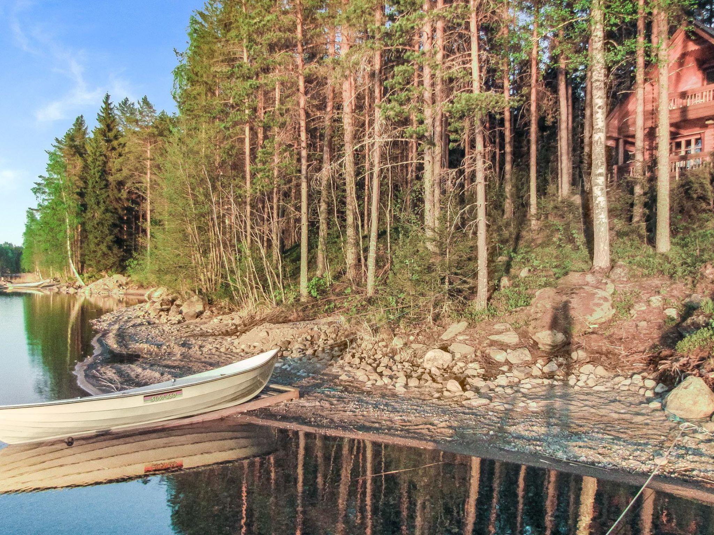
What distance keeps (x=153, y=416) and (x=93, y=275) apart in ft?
155

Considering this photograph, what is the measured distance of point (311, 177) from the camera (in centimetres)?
2145

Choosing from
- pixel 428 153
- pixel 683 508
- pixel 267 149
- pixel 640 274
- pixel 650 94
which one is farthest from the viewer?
pixel 650 94

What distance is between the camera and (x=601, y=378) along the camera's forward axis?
1026 cm

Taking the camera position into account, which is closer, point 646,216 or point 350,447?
point 350,447

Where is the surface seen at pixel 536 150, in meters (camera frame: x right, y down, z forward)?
(7.85, -5.14, 20.95)

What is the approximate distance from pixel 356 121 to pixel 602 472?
18371mm

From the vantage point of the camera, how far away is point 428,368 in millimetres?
11969

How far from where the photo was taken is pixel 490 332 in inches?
489

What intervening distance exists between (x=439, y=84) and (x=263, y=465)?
11.7 metres

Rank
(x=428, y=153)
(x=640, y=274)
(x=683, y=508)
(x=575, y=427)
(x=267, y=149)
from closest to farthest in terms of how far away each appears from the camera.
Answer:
(x=683, y=508) → (x=575, y=427) → (x=640, y=274) → (x=428, y=153) → (x=267, y=149)

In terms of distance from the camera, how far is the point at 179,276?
24656 millimetres

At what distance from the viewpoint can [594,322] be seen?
11.7 meters

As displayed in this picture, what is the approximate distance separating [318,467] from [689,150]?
23456 mm

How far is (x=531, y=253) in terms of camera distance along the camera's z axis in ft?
51.2

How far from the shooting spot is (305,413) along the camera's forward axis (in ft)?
32.5

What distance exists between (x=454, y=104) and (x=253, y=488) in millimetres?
10273

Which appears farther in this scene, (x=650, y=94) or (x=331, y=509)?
(x=650, y=94)

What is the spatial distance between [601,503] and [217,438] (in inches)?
257

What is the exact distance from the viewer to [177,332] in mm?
19750

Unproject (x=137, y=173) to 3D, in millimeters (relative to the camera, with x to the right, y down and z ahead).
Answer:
(-18584, -7927, 40469)

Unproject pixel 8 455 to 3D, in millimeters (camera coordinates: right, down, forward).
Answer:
(-6261, 3370, 8578)

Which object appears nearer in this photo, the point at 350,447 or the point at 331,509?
the point at 331,509
